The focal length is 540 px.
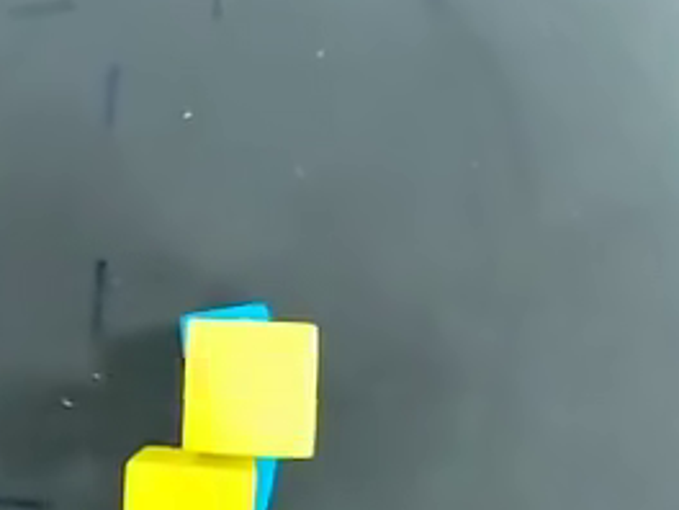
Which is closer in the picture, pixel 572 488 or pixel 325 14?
pixel 572 488

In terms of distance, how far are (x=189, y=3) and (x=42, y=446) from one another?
0.693ft

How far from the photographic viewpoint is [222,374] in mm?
116

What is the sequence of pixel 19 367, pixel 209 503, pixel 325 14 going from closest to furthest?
pixel 209 503, pixel 19 367, pixel 325 14

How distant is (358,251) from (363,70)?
0.279 feet

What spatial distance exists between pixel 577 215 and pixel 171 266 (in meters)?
0.19

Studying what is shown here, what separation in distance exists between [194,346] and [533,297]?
6.62 inches

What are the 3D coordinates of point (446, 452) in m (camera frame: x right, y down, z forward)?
(0.047, 0.078, 0.212)

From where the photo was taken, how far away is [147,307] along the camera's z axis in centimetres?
20.1

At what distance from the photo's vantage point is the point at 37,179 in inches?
8.02

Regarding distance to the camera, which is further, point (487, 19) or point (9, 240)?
point (487, 19)

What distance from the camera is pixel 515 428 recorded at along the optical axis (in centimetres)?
22.0

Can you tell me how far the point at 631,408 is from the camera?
0.23m

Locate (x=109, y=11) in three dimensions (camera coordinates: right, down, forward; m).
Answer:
(-0.100, -0.123, 0.227)

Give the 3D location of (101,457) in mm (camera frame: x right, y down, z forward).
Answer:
(-92, 78, 186)

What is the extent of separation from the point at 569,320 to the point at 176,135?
7.52 inches

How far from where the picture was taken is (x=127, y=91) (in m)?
0.22

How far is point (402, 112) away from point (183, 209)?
0.349 feet

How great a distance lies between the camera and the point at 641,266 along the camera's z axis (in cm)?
25.1

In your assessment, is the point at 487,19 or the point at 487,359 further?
the point at 487,19

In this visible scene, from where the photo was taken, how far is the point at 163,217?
210 millimetres

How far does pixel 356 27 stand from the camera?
24.6 cm

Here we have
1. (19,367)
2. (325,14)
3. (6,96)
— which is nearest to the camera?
(19,367)
